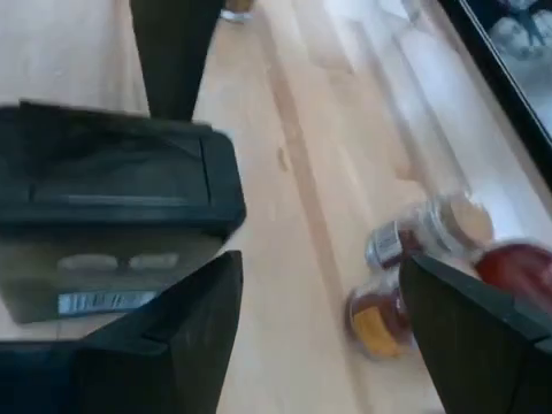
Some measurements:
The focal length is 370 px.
lateral correction for the tin near column 94, row 219 ... left
Wrist image vertical direction from the tool axis for the tin near column 94, row 219 ... up
